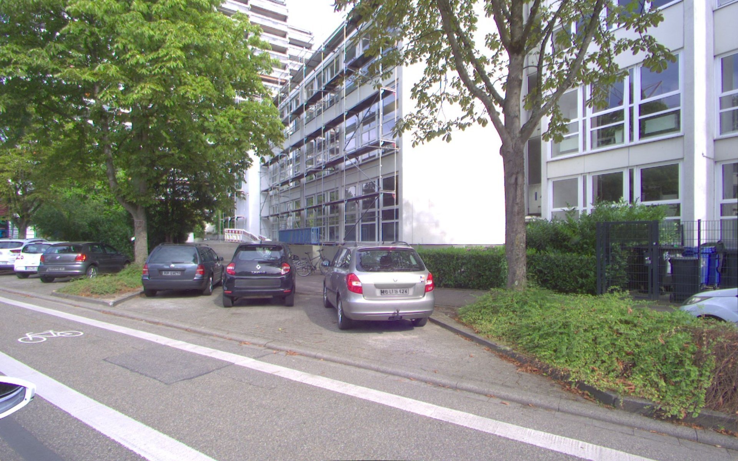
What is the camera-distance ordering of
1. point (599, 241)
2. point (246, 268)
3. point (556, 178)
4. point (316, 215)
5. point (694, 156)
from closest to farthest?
point (246, 268)
point (599, 241)
point (694, 156)
point (556, 178)
point (316, 215)

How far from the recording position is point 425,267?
6.42 m

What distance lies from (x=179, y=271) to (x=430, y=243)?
31.9 feet

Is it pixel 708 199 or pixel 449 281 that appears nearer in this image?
pixel 449 281

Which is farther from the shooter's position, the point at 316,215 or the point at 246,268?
the point at 316,215

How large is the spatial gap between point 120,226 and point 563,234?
2486 centimetres

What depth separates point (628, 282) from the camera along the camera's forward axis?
11.0 m

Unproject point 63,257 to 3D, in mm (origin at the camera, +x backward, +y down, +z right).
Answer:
(-13602, 702, -11024)

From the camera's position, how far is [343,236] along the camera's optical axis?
20038 millimetres

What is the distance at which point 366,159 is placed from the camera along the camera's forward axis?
61.5 feet

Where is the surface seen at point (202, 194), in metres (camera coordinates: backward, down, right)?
(-19.61, -2.12, -8.68)

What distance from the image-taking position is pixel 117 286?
10712 millimetres

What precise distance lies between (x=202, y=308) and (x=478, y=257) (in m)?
7.61

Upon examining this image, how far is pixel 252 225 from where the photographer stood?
30.3m

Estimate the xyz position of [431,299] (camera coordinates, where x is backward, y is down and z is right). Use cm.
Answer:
(-627, 98, 104)

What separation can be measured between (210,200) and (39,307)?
40.7 feet

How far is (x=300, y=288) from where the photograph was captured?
12.8 metres

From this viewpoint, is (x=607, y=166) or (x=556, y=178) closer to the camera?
(x=607, y=166)

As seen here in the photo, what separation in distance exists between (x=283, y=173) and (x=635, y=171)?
67.5 feet

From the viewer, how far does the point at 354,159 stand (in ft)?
64.5

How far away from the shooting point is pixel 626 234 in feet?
30.7

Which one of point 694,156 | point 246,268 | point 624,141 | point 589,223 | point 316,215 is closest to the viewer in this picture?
point 246,268

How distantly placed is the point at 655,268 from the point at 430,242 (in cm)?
818
